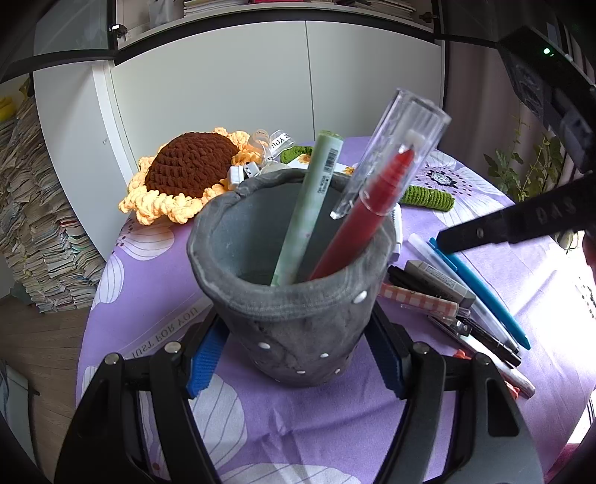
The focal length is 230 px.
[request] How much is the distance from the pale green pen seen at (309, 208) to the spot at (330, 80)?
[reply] Just about 61.3 cm.
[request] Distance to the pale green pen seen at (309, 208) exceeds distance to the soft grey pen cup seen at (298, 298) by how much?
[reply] Close to 3.5 cm.
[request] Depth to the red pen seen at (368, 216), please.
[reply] The camera is 6.1 cm from the red pen seen at (368, 216).
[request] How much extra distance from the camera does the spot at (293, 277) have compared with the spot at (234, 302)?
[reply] Around 4.8 cm, I think.
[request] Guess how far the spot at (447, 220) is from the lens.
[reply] It's 22.0 cm away.
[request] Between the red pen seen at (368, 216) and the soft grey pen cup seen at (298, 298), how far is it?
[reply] Roughly 2.9 cm in a straight line.
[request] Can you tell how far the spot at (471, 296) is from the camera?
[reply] The camera is 13.1 cm from the spot at (471, 296).
